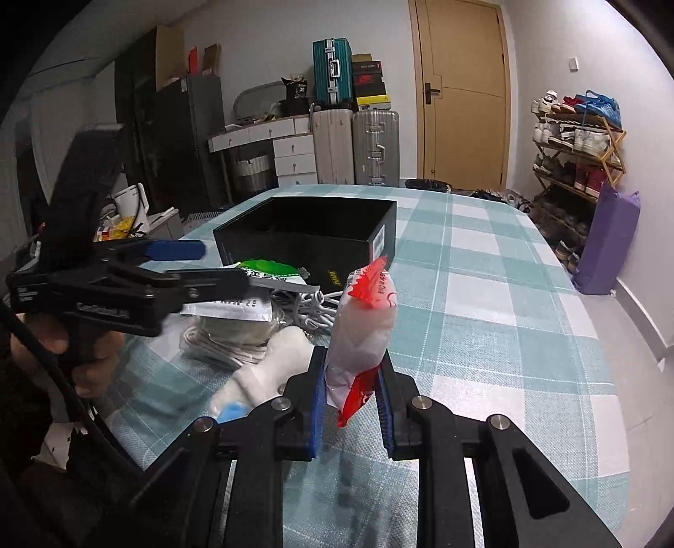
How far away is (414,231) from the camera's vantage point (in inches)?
15.41

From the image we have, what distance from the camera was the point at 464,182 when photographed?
2217 millimetres

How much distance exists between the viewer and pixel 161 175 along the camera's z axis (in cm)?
197.3

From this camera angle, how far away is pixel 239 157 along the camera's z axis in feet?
7.072

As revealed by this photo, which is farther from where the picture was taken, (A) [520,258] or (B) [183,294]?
(A) [520,258]

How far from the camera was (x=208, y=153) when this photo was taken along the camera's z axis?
1901mm

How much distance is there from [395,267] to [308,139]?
1891mm

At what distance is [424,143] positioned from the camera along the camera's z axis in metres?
2.052

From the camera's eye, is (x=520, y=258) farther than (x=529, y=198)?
No

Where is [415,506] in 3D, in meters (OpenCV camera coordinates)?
(0.037, 0.120, 0.104)

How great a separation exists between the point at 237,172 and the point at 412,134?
162.6 centimetres

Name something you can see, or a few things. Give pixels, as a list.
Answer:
- red-and-clear plastic packet [362, 333]

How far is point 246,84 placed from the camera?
176.0cm

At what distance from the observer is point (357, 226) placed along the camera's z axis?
328 millimetres

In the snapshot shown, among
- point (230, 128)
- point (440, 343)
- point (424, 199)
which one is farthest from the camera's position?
point (230, 128)

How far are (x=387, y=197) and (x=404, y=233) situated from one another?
0.660 ft

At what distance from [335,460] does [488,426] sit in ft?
0.353

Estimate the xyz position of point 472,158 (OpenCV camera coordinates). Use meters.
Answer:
(1.180, -1.278, 2.052)
